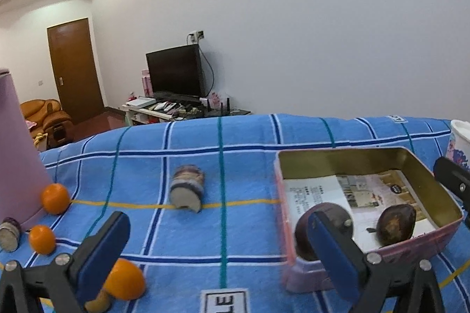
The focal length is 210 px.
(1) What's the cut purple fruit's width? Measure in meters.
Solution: Looks like 0.038 meters.
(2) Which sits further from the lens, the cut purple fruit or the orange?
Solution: The cut purple fruit is farther.
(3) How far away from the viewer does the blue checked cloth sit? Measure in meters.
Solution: About 0.280 meters from the camera.
